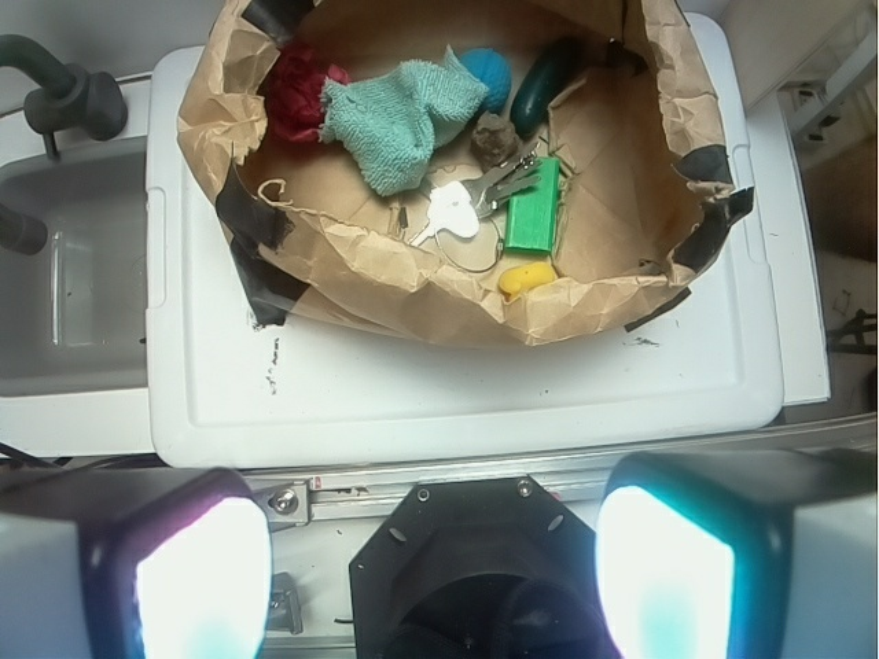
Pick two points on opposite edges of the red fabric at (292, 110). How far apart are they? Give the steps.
Real span ≈ 5.1 cm
Edges: (278, 137), (318, 61)
Span in the image = √((318 − 278)² + (137 − 61)²) = 86 px
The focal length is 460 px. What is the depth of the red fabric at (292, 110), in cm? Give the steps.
Distance from the camera = focal length × real span ÷ span in the image = 460 × 5.1 ÷ 86 = 27.3 cm
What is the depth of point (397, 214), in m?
0.29
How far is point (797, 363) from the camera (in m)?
0.28
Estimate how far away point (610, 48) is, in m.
0.29
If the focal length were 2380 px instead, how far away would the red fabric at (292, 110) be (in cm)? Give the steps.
Distance from the camera = focal length × real span ÷ span in the image = 2380 × 5.1 ÷ 86 = 141.1 cm
